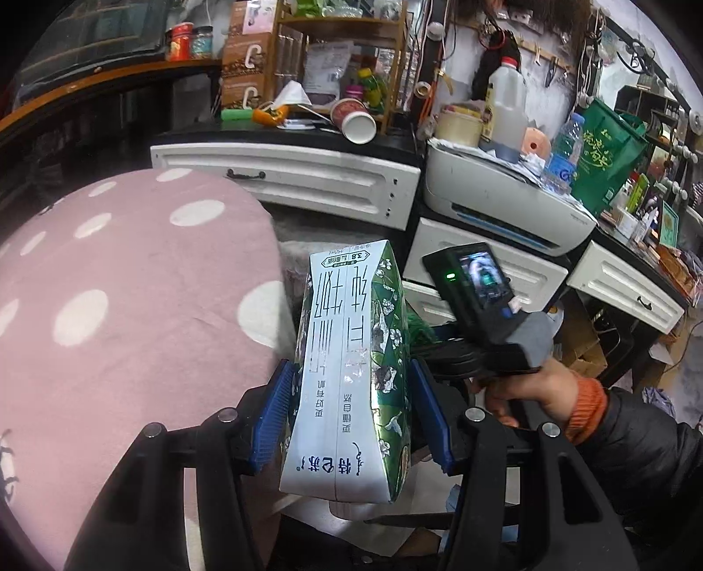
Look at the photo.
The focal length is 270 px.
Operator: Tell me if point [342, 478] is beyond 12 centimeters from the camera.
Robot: no
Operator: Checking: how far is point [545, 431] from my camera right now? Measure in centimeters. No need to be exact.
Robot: about 6 centimeters
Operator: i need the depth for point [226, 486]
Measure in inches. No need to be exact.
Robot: about 2 inches
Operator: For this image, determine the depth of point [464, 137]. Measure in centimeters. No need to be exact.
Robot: about 47 centimeters
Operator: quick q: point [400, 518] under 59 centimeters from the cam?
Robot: yes
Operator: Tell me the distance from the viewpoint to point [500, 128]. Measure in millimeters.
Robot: about 419 millimeters
